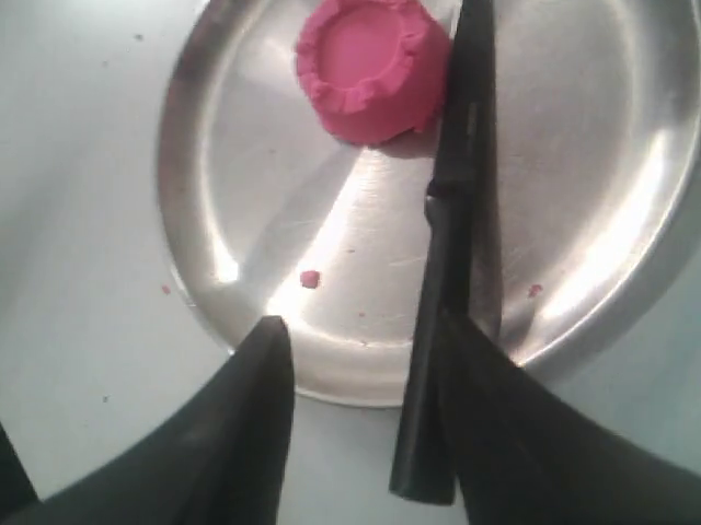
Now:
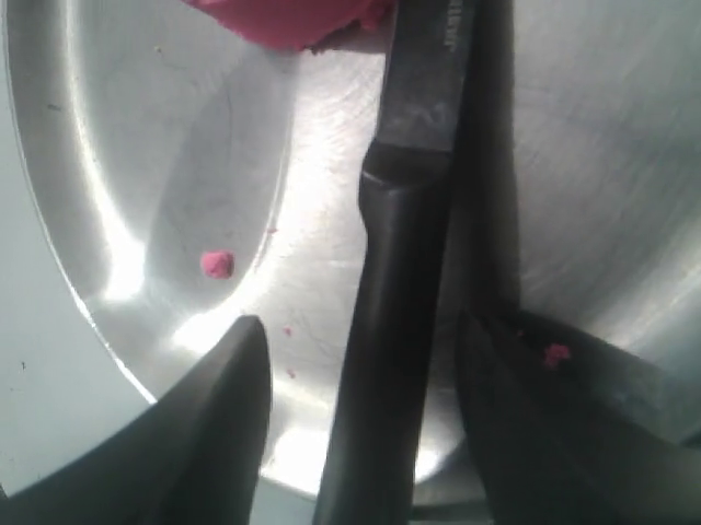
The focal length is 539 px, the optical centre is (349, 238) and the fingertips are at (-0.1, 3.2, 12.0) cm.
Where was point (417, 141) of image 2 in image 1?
[457, 177]
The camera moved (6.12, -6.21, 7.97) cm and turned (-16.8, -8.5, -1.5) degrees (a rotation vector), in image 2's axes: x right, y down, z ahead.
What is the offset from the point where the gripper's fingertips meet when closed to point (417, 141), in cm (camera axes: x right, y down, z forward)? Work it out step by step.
In image 1: (457, 177)
Lens distortion: small
Without the rotation = (457, 177) rotated by (16.8, 8.5, 1.5) degrees = (561, 4)
Disparity in x = 561 - 417 = 144 px
Pixels from centre = 561 - 349 = 212 px
Depth = (focal length · move right - pixels from centre · move ahead) / disparity = (539 · 6.12 - 212 · 7.97) / 144 = (3298.68 - 1689.64) / 144 = 1609.04 / 144 = 11.2 cm
Right of the camera = (x - centre x) · depth / focal length = (417 - 349) · 11.2 / 539 = 1.4 cm
Down from the camera = (y - centre y) · depth / focal length = (141 - 238) · 11.2 / 539 = -2.0 cm
From the fingertips = (right, down, depth) - fingertips = (1.4, -2.0, 11.2) - (-0.1, 3.2, 12.0) = (1.5, -5.2, -0.8) cm
Between the fingers? no
